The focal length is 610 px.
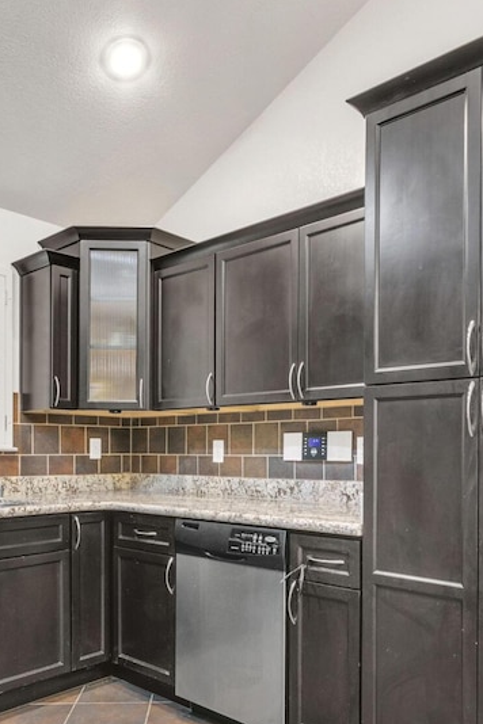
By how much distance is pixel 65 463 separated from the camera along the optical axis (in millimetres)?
3776

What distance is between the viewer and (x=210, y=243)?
3.31 meters

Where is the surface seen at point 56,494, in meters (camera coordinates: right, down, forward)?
(-1.15, 0.83, 3.67)

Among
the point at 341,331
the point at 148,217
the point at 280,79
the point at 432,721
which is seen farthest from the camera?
the point at 148,217

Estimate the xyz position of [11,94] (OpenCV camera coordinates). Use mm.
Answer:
(-1079, -1228, 3036)

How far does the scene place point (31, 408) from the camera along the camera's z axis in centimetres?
354

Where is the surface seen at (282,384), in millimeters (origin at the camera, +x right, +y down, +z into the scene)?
(194, 120, 2887)

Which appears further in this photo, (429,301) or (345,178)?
(345,178)

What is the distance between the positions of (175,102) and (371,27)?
1001mm

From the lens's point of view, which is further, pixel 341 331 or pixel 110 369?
pixel 110 369

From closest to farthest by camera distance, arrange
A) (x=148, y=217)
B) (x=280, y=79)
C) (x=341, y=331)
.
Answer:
(x=341, y=331), (x=280, y=79), (x=148, y=217)

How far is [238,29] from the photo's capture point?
10.1ft

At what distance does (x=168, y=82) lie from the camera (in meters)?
3.23

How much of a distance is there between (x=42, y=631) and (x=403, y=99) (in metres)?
2.73

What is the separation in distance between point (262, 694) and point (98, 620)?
1094mm

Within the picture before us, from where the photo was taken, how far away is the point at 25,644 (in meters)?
2.74

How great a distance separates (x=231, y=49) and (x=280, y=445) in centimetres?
196

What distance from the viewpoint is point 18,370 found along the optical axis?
11.8 feet

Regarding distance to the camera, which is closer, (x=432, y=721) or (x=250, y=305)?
(x=432, y=721)

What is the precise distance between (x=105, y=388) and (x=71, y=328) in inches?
15.5

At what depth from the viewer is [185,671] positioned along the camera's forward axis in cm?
266

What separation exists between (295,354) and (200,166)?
5.02ft

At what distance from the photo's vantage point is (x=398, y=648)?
197cm
